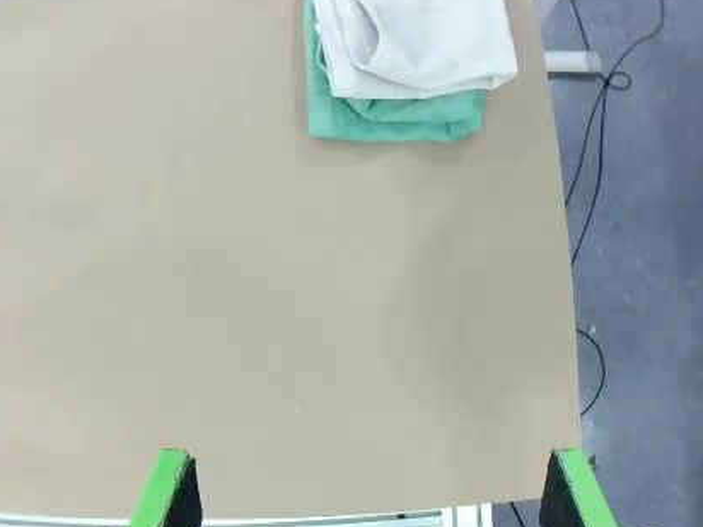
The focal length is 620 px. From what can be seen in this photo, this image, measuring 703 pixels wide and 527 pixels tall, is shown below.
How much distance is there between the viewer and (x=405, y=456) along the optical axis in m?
0.56

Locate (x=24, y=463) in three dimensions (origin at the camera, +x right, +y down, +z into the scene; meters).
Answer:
(-0.339, 0.202, 0.556)

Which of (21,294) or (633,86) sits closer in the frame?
(21,294)

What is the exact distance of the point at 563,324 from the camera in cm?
57.4

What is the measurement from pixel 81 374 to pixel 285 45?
15.37 inches

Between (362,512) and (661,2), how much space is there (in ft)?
5.57

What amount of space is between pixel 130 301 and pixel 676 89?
1571 mm

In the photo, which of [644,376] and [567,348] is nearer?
[567,348]

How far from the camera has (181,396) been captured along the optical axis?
0.57 m

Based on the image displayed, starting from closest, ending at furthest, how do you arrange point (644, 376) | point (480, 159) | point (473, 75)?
point (473, 75) → point (480, 159) → point (644, 376)

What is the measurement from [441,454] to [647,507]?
1174mm

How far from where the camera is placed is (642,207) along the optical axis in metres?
1.49

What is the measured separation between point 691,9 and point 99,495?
191.5 centimetres

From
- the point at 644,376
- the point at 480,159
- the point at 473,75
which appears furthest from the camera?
the point at 644,376

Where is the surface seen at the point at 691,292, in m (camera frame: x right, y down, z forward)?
(0.897, 0.066, 1.466)

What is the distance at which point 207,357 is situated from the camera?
0.57 meters

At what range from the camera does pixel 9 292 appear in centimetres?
57.8

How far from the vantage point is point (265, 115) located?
599 millimetres

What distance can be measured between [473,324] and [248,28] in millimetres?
379

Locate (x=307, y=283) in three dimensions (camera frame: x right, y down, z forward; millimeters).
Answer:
(-41, 19, 579)

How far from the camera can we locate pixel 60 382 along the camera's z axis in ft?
1.86

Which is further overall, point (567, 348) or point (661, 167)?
point (661, 167)

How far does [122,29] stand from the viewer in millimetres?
614
